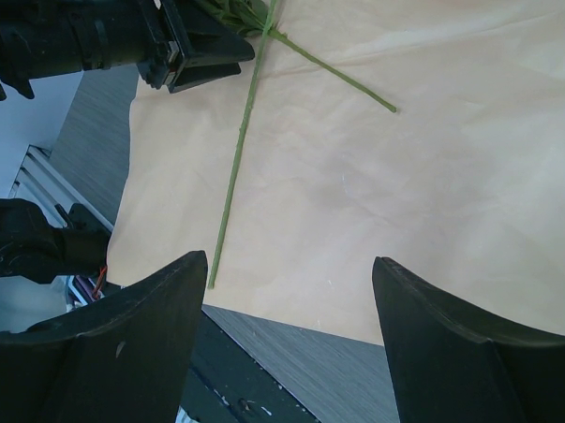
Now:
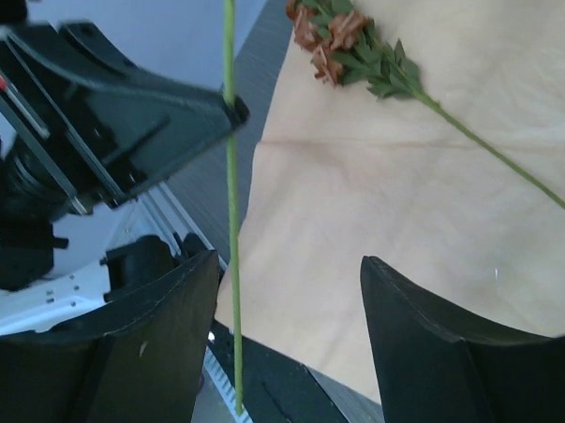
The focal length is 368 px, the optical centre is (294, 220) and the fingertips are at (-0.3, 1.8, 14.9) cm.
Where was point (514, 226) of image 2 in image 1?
[351, 132]
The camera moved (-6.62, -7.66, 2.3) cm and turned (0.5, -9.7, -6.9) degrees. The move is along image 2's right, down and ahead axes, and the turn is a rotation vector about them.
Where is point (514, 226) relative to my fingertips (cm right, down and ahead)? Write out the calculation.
In image 1: (351, 132)
Lens distortion: small
Corrected for the turn = (351, 132) rotated by (-0.5, 9.7, 6.9) degrees = (427, 143)
Parallax in x = 427 − 514 = -87 px
Pixels from centre = 427 − 294 = 133 px
Depth = (focal length × move right − pixels from centre × move ahead) ÷ parallax = (368 × (-6.62) − 133 × 2.3) ÷ (-87) = (-2436.16 − 305.9) ÷ (-87) = -2742.06 ÷ (-87) = 31.5 cm
Right of the camera ≈ 19.0 cm
Down from the camera ≈ 0.6 cm
Offset = (right, down, depth) − fingertips = (19.0, 0.6, 31.5) − (-0.3, 1.8, 14.9) = (19.3, -1.2, 16.6) cm
Is that point where the fingertips would close? no
